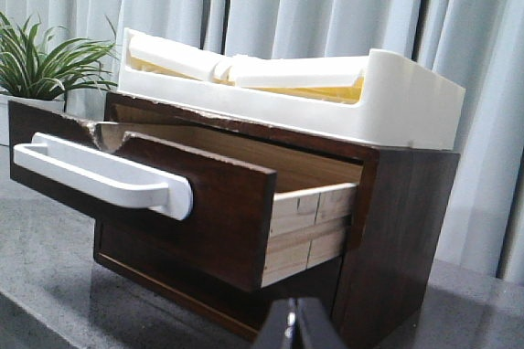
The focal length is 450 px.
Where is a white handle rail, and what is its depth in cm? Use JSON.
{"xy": [134, 191], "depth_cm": 30.0}
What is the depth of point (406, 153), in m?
0.397
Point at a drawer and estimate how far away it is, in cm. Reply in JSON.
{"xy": [269, 216], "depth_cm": 28.2}
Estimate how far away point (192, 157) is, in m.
0.307
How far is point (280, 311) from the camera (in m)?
0.103
